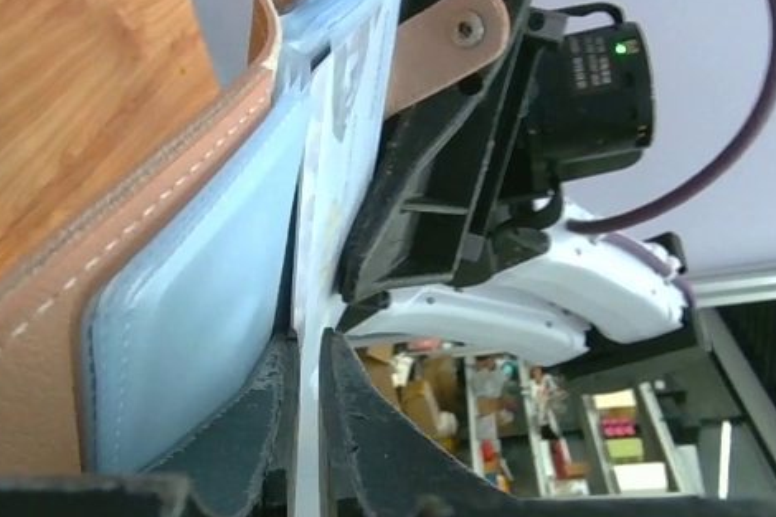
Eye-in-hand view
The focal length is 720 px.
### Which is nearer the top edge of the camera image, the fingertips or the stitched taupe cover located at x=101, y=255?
the stitched taupe cover located at x=101, y=255

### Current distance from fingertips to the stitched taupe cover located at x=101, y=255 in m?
0.081m

